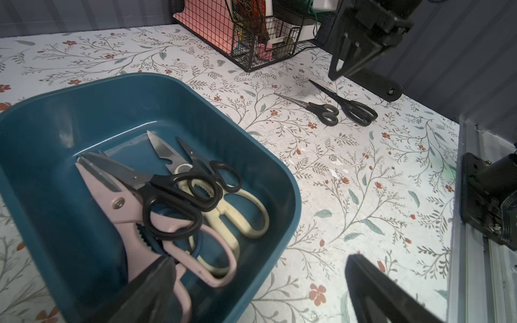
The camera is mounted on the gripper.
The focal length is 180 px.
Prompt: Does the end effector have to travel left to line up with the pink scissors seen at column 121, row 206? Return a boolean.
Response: true

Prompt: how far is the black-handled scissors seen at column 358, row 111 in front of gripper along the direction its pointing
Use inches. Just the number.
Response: 12.9

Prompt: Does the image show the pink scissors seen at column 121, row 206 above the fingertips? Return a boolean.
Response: true

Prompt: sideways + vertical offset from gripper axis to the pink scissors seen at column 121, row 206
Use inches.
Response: left 5.1 and down 1.0

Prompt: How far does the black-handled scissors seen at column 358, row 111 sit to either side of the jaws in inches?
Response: right 8.5

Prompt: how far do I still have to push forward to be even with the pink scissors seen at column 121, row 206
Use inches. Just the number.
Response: 2.8

